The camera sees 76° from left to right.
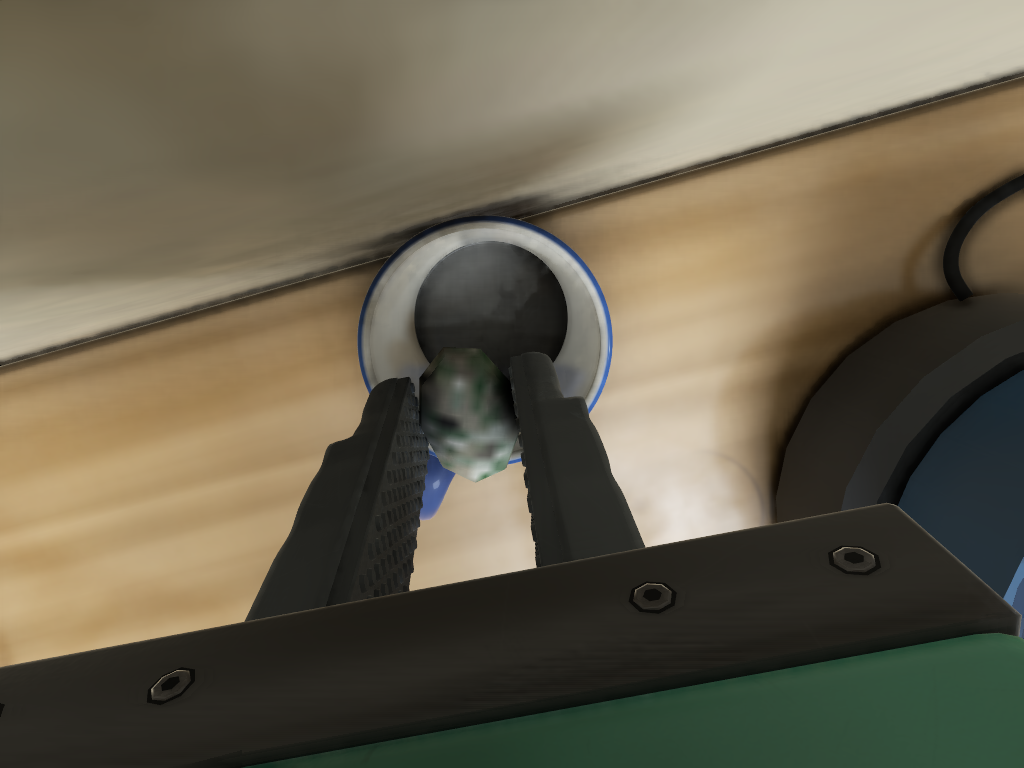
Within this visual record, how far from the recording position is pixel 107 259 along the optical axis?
0.103m

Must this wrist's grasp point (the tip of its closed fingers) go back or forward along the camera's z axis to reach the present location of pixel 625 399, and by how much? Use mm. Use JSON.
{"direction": "forward", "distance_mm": 121}

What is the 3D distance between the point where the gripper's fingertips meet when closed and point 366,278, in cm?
13.3

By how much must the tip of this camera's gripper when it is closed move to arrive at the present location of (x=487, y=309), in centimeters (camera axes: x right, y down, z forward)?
(0.1, -3.9, 10.6)

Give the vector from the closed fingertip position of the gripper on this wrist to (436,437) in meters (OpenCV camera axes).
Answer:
(-0.008, 0.008, -0.010)

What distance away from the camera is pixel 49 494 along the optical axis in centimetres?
31.2

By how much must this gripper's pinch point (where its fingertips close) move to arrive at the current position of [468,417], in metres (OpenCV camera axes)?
(0.001, 0.003, -0.014)

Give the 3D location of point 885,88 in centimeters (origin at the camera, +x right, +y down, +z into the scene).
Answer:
(10.5, -8.3, 18.4)

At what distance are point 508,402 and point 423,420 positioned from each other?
23 mm

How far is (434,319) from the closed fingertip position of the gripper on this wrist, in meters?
0.114

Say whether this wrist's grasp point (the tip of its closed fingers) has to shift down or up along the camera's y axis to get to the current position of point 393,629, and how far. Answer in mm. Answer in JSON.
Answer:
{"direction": "down", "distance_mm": 20}

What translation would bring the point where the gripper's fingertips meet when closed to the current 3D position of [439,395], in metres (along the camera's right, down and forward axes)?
(-0.007, -0.003, -0.014)

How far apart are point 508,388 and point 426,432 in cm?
2.5

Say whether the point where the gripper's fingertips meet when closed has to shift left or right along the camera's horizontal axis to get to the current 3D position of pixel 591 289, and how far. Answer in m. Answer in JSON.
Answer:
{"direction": "right", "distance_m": 0.037}

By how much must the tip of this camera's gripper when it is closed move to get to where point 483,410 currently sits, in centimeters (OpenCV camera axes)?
(0.5, 0.1, -1.3)

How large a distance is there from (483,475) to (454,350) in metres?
0.036

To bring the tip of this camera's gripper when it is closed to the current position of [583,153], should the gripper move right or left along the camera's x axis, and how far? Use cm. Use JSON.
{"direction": "right", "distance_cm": 2.7}

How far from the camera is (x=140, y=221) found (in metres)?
0.082

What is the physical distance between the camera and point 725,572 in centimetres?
6.8

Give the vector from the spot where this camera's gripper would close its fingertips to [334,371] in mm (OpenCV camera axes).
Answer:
(-70, -12, 117)
